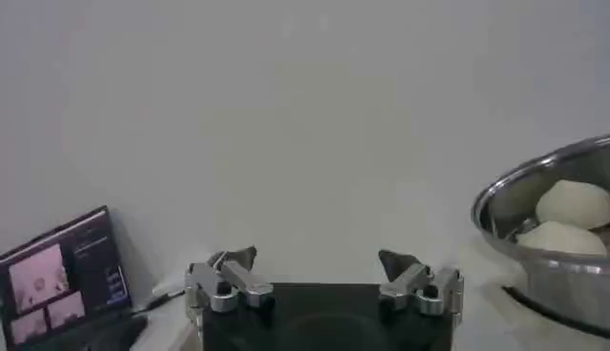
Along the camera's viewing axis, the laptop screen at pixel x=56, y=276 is 80.3 cm out.
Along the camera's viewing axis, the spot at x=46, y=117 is 79.2 cm out.
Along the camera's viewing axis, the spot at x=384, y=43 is 64.0 cm out.
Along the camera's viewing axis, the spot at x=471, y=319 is 51.2 cm out.
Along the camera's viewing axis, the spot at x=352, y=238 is 72.1 cm out.
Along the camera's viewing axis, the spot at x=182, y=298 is 65.0 cm out.
